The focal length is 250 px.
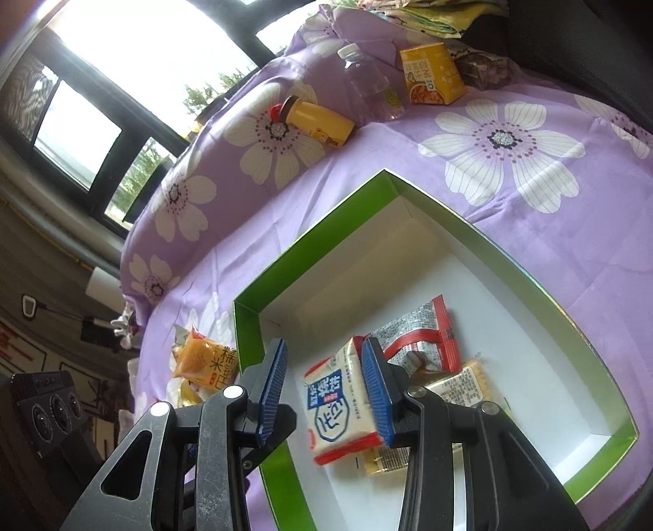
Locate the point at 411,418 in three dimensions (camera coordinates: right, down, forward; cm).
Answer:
(2.8, 4.5, 6.9)

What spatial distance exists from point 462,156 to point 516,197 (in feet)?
0.323

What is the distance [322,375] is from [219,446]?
0.161 metres

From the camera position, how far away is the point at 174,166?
1.832ft

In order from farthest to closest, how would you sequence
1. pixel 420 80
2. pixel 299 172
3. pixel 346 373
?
1. pixel 299 172
2. pixel 420 80
3. pixel 346 373

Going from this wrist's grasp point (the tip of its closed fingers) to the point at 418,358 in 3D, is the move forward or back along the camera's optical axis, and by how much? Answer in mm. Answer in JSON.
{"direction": "forward", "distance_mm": 34}

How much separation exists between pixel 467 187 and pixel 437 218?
0.100m

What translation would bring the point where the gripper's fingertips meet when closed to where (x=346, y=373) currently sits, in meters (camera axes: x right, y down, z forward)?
(0.016, 0.038, 0.060)

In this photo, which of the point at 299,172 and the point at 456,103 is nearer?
the point at 456,103

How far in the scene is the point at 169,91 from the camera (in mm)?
800

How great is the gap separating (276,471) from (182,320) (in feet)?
1.467

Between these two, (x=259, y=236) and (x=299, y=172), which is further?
(x=299, y=172)

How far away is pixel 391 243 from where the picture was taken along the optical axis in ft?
0.850

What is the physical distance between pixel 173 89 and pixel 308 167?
106.2cm

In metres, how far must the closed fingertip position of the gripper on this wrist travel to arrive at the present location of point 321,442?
0.098

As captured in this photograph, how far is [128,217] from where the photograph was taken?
1.170 m

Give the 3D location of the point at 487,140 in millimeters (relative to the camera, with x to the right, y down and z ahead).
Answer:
(218, -187, 248)

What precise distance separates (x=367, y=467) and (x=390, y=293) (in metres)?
0.155

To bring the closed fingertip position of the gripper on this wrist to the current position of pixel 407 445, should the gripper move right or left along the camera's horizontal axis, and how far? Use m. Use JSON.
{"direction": "right", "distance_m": 0.025}

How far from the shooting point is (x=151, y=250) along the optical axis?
606 millimetres

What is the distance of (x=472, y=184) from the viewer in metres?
0.231

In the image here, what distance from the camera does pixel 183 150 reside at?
0.983 metres

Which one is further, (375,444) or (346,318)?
(346,318)

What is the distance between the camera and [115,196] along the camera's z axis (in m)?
1.048

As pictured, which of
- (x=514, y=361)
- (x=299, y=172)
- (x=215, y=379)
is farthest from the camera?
(x=299, y=172)

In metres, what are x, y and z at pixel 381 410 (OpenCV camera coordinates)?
(0.020, 0.045, 0.077)

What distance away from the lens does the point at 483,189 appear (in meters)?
0.220
